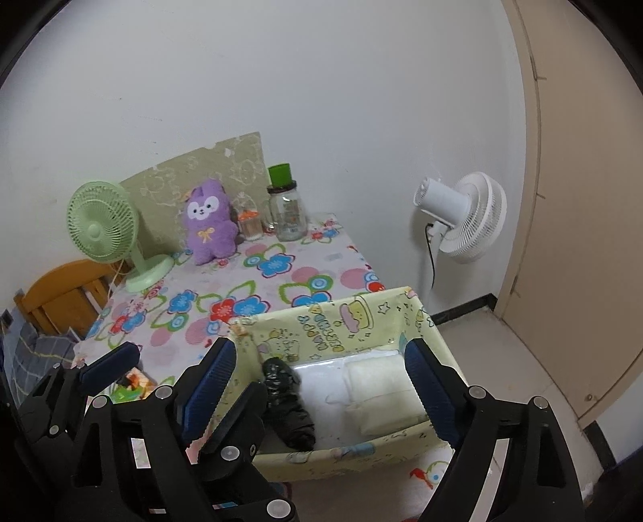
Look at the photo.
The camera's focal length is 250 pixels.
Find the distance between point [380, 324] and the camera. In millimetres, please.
272
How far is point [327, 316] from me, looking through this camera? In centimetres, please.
26.1
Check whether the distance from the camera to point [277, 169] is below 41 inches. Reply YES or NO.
YES
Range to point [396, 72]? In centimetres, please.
53.4
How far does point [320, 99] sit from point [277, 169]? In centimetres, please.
26.7
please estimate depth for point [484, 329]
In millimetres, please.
1124
